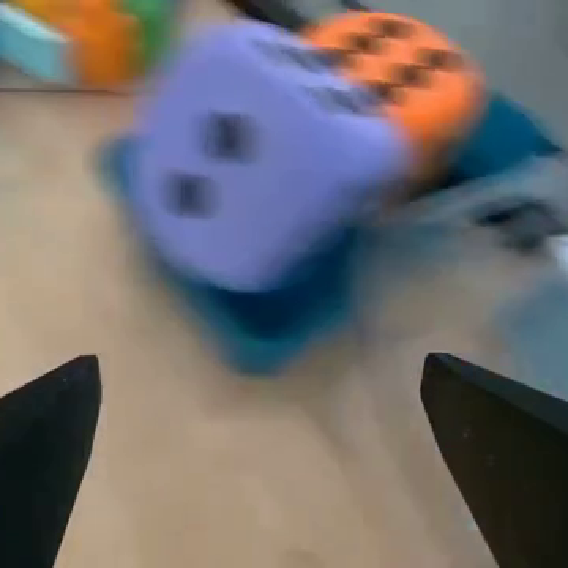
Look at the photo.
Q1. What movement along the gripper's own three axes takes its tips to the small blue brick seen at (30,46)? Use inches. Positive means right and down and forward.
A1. (-4.9, -3.3, 10.0)

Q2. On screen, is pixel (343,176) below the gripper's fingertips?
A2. no

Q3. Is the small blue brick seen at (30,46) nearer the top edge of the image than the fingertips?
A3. yes

